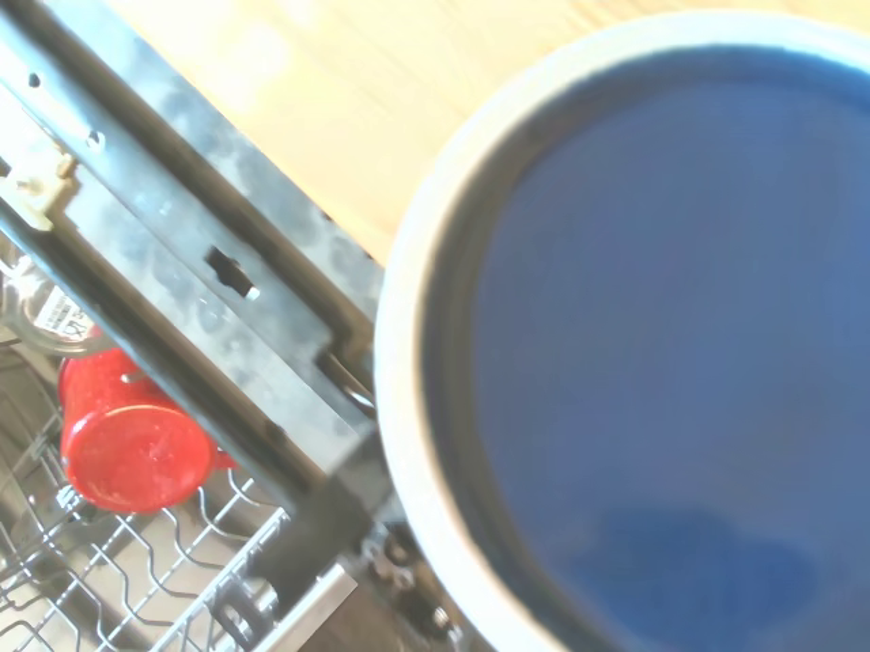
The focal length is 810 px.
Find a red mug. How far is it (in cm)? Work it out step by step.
Position in the image: (137, 455)
Endpoints: (59, 378), (181, 500)
Size in pixels = sqrt((181 - 59)^2 + (500 - 378)^2) = 173 px
Real size ≈ 10.2 cm
Depth = focal length * real size / size in pixels = 810 * 10.2 / 173 = 47.8 cm
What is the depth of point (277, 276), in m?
0.279
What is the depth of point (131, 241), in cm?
29.9
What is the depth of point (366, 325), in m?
0.284
